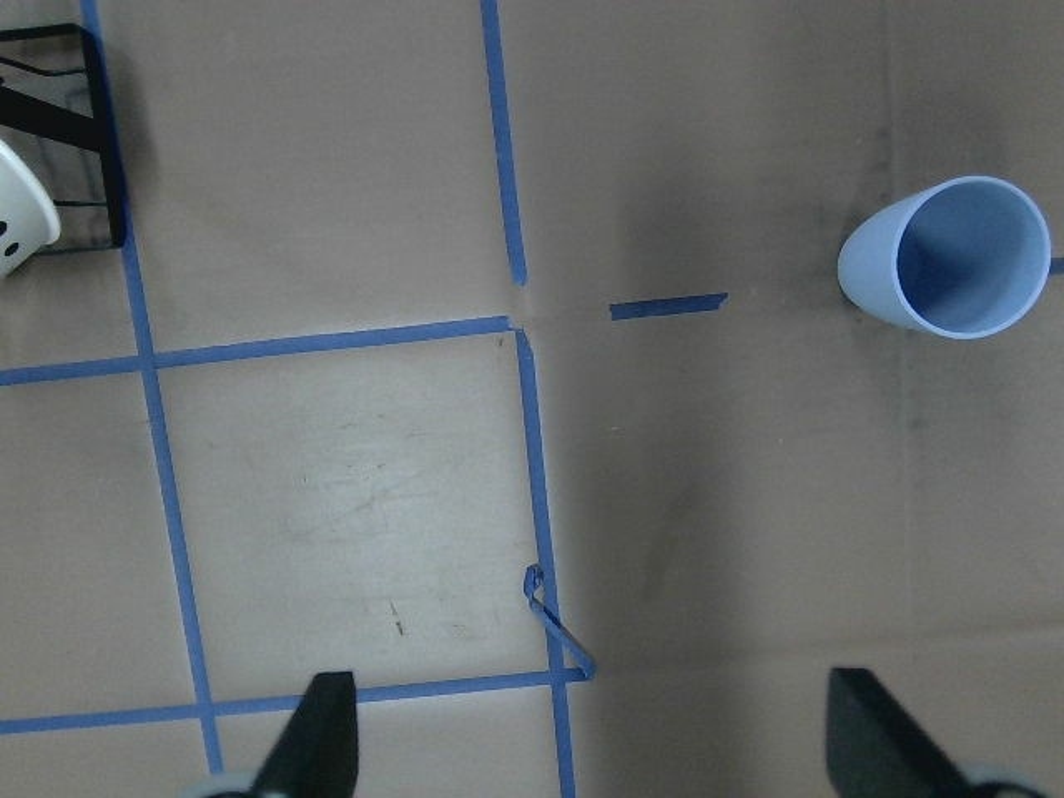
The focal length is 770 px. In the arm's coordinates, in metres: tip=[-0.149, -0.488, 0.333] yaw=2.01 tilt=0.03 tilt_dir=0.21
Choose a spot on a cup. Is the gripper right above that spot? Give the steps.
Cup: at (951, 256)
Where the gripper would land: (559, 422)
Error right in the image ≈ 0.227 m
Error up in the image ≈ 0.100 m
Image right, in the arm's axes = (cos(yaw), sin(yaw)) = (cos(2.01), sin(2.01)) = (-0.425, 0.905)
Image up, in the arm's axes = (-sin(yaw), cos(yaw)) = (-0.905, -0.425)
Move = error right × image right + error up × image up = 0.227 × (-0.425, 0.905) + 0.100 × (-0.905, -0.425) = (-0.187, 0.163) m
Goal = tip + move = (-0.149, -0.488) + (-0.187, 0.163) = (-0.336, -0.325) m
Distance to move = √((-0.187)² + 0.163²) = 0.248 m
Lined up (within 0.02 m)? 0.248 ≥ 0.02, so no
